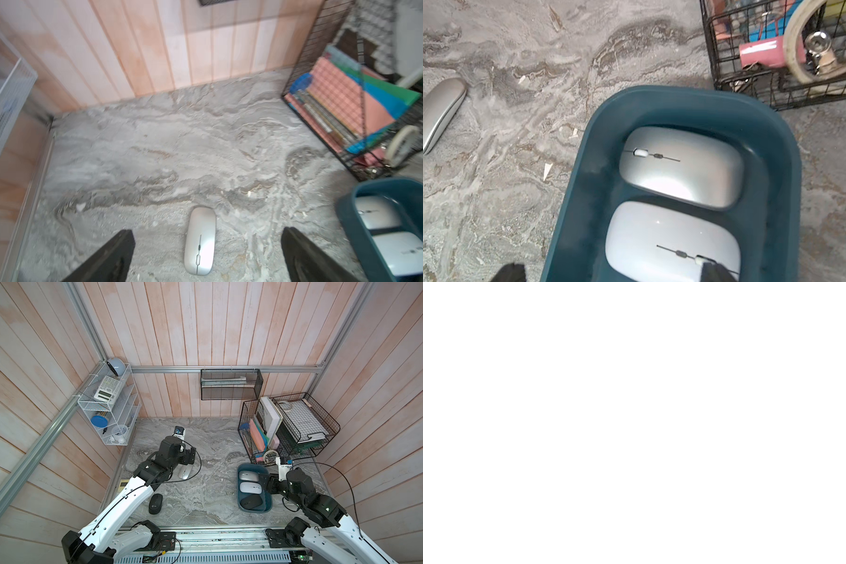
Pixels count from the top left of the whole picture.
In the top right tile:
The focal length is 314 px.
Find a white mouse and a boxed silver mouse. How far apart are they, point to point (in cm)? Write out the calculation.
White mouse: at (670, 252), depth ≈ 24.5 cm
Boxed silver mouse: at (682, 167), depth ≈ 26.9 cm
Difference across the image ≈ 5.9 cm
Depth difference = 26.9 − 24.5 = 2.4 cm
Total distance = √(difference across the image² + depth difference²) = √(5.9² + 2.4²) = 6.4 cm
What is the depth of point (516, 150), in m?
0.38
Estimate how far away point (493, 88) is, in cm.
43.4
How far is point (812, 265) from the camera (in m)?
0.23
